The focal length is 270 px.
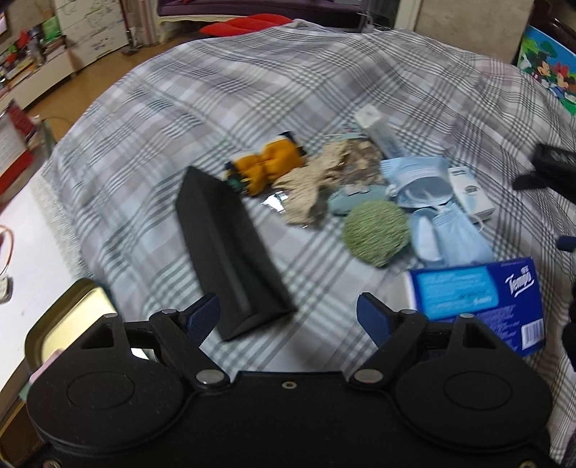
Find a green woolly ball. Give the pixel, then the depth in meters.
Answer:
(376, 232), 0.225 meters

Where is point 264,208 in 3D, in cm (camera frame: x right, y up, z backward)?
(-2.9, 2.8, -28.7)

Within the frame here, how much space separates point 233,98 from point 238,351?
339 millimetres

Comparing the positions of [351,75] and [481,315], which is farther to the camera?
[351,75]

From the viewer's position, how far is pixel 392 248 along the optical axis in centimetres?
22.3

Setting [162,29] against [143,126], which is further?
[162,29]

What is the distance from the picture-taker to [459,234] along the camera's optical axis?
0.700 ft

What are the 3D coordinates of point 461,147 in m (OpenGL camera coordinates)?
(0.273, 0.140, -0.351)

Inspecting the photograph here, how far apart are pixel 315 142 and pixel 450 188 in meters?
0.189

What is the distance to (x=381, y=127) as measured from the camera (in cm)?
27.0

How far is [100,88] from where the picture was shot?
128.4cm

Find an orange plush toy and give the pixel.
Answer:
[270, 164]

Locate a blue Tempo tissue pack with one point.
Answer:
[479, 299]

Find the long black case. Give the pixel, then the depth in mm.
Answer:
[227,248], 207 mm

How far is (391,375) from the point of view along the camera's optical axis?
0.058 m

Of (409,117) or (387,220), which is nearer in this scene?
(387,220)

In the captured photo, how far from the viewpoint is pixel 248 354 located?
8.52 inches

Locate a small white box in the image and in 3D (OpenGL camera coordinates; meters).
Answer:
[472, 193], at (0.212, 0.048, -0.260)

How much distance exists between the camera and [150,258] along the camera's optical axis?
0.253 m

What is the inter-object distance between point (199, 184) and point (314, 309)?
0.155 meters

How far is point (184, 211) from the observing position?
0.837ft

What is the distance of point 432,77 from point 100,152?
2.081ft

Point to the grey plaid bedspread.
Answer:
[324,90]
